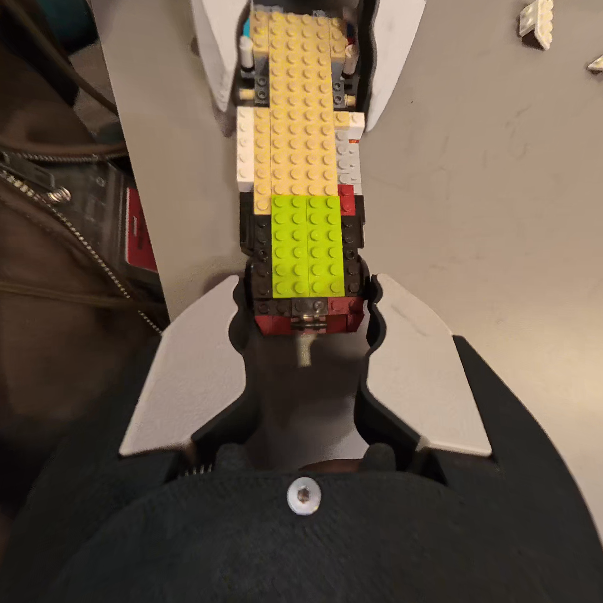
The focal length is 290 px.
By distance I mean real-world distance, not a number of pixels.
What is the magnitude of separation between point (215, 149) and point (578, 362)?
0.743 ft

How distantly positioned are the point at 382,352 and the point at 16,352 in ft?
0.44

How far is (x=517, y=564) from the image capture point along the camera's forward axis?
0.138 feet

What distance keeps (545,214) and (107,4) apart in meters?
0.29

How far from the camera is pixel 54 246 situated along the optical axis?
0.12 metres

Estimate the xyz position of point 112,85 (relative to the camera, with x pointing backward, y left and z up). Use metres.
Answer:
(-0.175, 0.114, 0.131)

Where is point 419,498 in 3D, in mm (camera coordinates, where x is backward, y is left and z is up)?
(-49, -20, -34)

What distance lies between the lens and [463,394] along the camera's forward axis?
71 mm

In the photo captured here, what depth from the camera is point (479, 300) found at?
149 mm

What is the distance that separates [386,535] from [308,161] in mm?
138

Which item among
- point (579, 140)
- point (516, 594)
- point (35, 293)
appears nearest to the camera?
point (516, 594)

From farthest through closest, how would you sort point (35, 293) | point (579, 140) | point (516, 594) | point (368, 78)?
point (579, 140), point (368, 78), point (35, 293), point (516, 594)

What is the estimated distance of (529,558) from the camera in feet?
0.15

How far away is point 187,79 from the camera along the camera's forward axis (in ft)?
0.57

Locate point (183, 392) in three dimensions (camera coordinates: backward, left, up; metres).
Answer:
(-0.074, 0.029, -0.023)

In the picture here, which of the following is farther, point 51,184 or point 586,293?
point 586,293

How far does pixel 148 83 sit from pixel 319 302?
0.17 m

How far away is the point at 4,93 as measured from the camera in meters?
0.12

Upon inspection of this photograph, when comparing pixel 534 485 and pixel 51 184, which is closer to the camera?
pixel 534 485

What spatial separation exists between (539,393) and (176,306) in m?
0.19

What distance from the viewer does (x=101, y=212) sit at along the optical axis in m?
0.15

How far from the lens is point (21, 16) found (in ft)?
0.42
